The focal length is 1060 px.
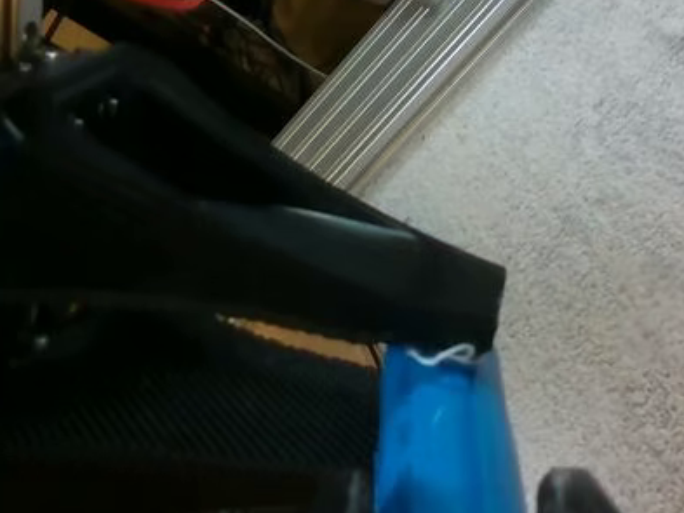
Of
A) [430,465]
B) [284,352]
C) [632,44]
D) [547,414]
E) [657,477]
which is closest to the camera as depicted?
[430,465]

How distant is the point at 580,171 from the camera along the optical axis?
1.510ft

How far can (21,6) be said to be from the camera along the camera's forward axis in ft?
0.513

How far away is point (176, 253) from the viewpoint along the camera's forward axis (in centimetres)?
14.7

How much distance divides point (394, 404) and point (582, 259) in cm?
31.3

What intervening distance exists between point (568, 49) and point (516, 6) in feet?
0.155

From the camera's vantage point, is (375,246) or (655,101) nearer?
(375,246)

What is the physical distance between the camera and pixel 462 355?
0.150 metres

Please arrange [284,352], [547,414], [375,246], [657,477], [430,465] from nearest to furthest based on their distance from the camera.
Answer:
[430,465]
[375,246]
[284,352]
[657,477]
[547,414]

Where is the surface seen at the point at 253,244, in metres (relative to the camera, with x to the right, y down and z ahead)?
(-0.012, -0.002, 0.148)

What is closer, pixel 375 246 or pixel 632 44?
pixel 375 246

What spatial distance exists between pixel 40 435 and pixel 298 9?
1.915 metres

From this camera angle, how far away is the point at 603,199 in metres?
0.445

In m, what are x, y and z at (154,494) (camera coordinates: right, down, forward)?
(-0.028, 0.035, 0.159)

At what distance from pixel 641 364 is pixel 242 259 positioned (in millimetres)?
285

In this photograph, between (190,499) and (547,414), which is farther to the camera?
(547,414)

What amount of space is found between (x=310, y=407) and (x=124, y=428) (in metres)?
0.029

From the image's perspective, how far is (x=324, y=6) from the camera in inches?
76.59

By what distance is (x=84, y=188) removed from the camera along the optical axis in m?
0.143

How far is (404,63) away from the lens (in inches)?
22.23

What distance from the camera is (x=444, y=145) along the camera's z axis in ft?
1.765

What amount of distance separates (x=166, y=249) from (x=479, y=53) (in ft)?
1.365

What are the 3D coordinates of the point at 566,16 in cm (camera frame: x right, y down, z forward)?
(10.8, -11.5, 50.3)
